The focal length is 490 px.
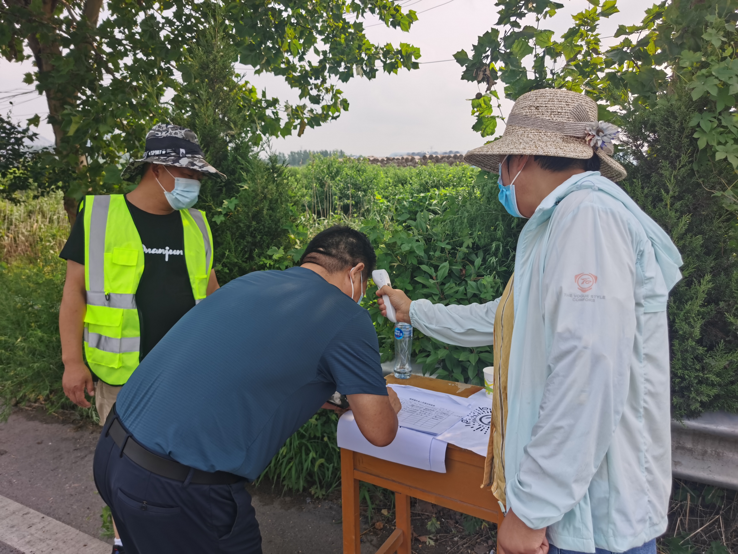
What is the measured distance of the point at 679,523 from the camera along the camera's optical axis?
2801mm

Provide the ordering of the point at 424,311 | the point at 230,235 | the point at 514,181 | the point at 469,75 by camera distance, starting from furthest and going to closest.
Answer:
the point at 230,235 → the point at 469,75 → the point at 424,311 → the point at 514,181

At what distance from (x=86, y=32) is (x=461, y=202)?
4.28m

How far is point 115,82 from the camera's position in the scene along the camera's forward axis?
16.8ft

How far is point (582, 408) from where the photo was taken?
1141 mm

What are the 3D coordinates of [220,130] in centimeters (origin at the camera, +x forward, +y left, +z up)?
(414, 126, 125)

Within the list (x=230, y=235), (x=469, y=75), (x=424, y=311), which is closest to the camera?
(x=424, y=311)

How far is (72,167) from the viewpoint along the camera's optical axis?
517 centimetres

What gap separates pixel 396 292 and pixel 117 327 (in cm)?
150

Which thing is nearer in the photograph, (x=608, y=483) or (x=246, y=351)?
(x=608, y=483)

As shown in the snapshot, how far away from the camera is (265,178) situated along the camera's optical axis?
158 inches

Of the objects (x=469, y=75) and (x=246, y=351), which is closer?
(x=246, y=351)

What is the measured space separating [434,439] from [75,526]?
9.10 feet

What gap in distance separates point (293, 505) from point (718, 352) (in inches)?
110

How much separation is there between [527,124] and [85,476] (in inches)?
163

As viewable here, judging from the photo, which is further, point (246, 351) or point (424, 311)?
point (424, 311)

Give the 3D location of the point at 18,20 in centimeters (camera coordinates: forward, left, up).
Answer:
(485, 350, 255)

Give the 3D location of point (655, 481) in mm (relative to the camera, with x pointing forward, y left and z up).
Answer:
(1296, -764, -545)

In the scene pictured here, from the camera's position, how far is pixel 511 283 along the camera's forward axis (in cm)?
155

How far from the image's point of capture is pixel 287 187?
4191mm

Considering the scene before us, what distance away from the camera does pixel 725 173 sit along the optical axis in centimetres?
239

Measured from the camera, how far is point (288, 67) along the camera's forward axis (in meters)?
5.64

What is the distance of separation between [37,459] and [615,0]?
215 inches
